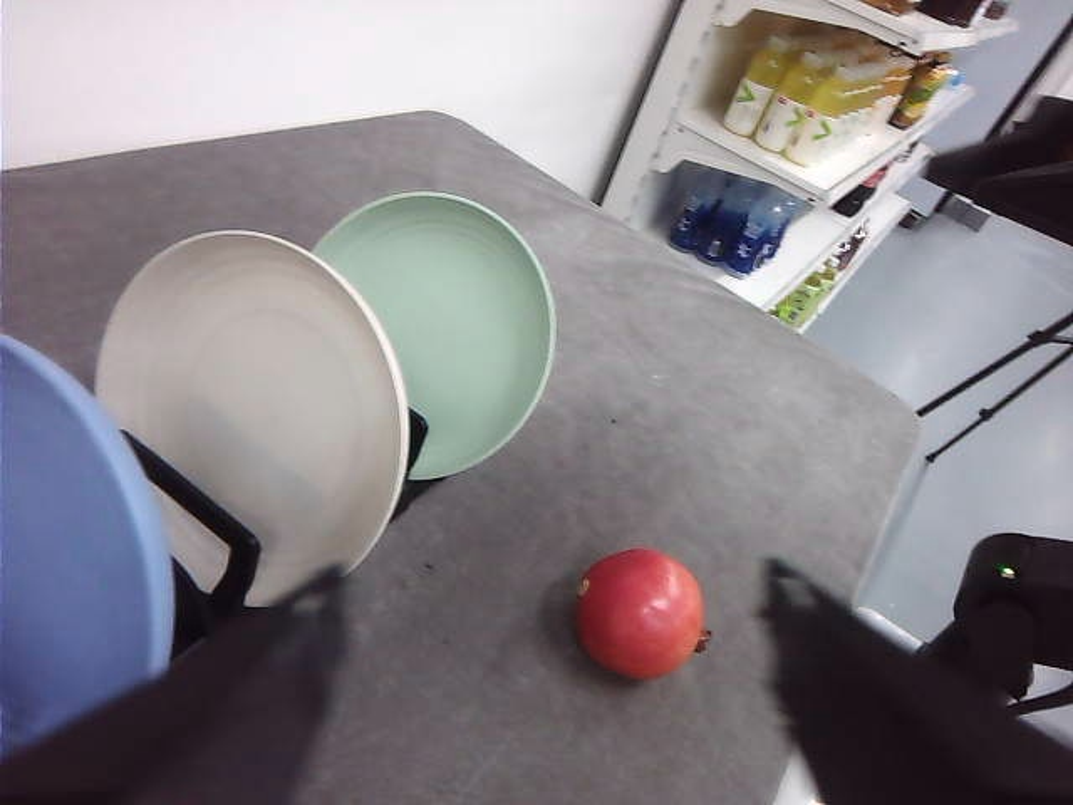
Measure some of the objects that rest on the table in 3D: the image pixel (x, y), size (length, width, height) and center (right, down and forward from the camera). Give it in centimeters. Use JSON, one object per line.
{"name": "red pomegranate", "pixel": [641, 616], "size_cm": [7.1, 6.5, 6.9], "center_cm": [6.2, 14.1, 48.5]}

